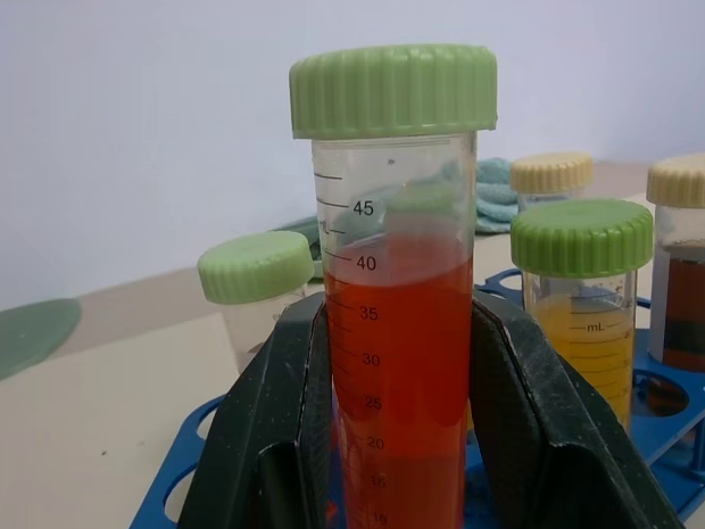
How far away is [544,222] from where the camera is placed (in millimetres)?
116

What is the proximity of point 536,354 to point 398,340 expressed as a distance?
0.074 ft

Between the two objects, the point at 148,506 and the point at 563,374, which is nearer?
the point at 563,374

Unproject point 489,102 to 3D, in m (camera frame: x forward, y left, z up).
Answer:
(0.074, -0.023, 0.027)

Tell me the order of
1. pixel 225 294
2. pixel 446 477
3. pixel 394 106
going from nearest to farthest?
1. pixel 394 106
2. pixel 446 477
3. pixel 225 294

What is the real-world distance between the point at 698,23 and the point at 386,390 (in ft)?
3.519

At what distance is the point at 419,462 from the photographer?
0.290 ft

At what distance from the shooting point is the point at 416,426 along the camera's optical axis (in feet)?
0.281

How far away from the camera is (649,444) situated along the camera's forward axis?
13.8 cm

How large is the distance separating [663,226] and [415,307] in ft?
0.415

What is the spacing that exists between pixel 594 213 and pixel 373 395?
79 mm

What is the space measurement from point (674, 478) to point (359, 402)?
0.152 m

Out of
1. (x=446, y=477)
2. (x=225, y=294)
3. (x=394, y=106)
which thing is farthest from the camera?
(x=225, y=294)

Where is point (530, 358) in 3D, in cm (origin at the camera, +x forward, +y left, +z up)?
(7.1, -2.8, -1.5)

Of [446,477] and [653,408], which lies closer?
[446,477]

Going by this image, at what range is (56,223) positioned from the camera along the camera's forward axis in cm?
51.8

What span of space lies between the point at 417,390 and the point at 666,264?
0.420 ft

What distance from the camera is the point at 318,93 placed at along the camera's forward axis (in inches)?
2.76

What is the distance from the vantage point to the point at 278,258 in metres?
0.132

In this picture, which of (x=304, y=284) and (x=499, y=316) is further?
(x=304, y=284)

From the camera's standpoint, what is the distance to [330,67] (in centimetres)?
6.7

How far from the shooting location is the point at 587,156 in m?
0.190

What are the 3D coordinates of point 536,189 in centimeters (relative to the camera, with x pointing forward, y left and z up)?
(19.4, -7.9, 3.2)
